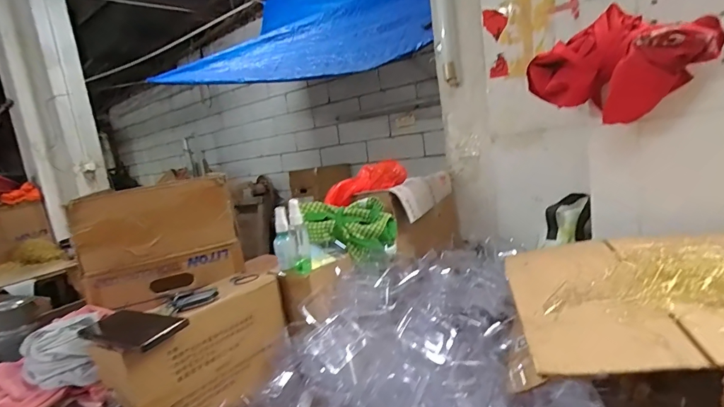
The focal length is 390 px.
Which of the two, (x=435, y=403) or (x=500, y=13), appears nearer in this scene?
(x=435, y=403)

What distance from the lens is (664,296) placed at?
1.856 feet

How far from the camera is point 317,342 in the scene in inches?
24.91

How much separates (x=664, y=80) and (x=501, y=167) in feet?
1.453

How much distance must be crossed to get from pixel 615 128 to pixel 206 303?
2.843ft

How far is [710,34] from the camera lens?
0.641m

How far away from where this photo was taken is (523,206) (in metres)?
1.075

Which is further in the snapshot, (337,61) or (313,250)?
(337,61)

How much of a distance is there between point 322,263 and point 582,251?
1.601 ft

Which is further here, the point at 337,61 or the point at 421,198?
the point at 337,61

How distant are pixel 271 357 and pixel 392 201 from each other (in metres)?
0.438

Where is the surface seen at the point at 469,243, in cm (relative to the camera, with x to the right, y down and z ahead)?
(31.9, 12.1, 119.1)

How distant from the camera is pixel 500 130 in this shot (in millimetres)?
1104

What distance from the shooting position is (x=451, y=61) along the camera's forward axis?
111.9 centimetres

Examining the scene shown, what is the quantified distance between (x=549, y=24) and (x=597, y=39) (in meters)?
0.284

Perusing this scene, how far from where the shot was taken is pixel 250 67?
2642 mm

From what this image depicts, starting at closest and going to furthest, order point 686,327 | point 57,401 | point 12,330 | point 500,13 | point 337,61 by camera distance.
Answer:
point 686,327 < point 57,401 < point 12,330 < point 500,13 < point 337,61

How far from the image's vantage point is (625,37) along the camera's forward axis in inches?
28.10

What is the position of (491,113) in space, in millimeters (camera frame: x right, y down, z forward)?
(351, -246, 1110)

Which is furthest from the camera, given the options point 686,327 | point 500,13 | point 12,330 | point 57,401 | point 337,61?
point 337,61

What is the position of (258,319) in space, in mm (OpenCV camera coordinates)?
(-188, 209, 695)

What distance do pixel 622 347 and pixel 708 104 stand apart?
540mm

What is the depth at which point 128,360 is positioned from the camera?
520 mm
